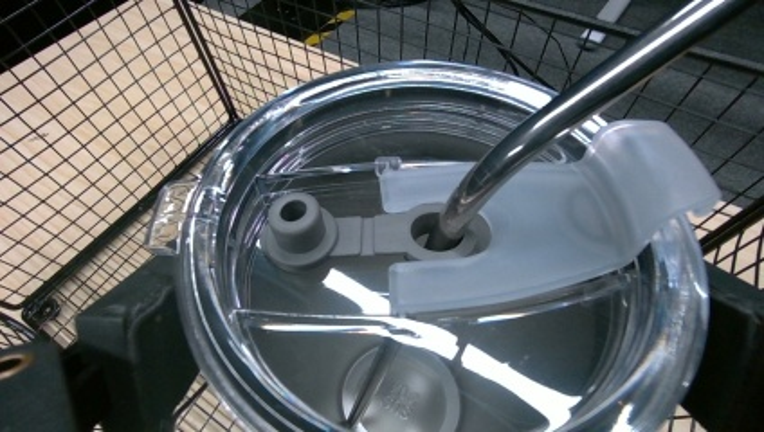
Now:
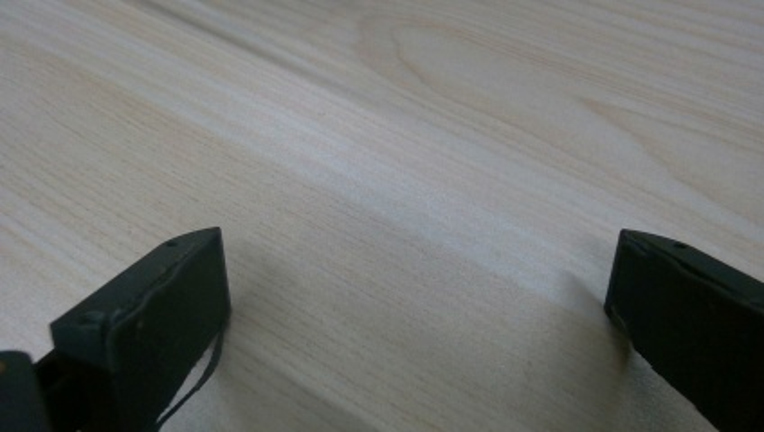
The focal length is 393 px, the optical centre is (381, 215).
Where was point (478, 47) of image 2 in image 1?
out of view
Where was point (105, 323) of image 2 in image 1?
on the gripper
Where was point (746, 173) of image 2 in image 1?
out of view
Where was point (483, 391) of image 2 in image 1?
out of view
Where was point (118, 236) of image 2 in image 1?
out of view
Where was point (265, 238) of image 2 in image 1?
out of view
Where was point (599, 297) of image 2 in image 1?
out of view
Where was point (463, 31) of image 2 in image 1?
out of view
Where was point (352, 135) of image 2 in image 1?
out of view
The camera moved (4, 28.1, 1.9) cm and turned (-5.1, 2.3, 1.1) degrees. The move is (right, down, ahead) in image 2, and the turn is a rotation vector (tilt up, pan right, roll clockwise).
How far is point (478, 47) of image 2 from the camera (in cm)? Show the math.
Match in image 1: out of view, so can't triangulate
Depth ≈ 14.1 cm
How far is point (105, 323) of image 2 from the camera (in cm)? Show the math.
Match in image 1: it moves with the camera, so can't triangulate
Depth ≈ 5.0 cm
